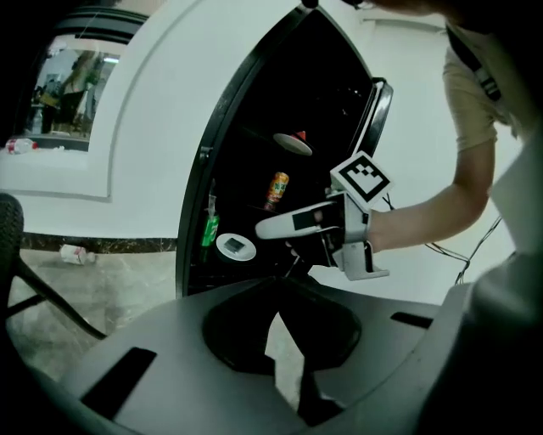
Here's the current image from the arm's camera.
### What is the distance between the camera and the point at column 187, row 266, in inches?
About 9.7 inches.

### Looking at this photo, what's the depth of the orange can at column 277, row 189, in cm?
Approximately 45.2 centimetres.

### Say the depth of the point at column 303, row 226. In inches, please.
I'd estimate 6.1 inches.

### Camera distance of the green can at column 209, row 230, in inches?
It's roughly 14.2 inches from the lens.

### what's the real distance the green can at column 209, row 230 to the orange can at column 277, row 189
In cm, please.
Best guess: 26.4 centimetres.

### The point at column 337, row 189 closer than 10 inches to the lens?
yes

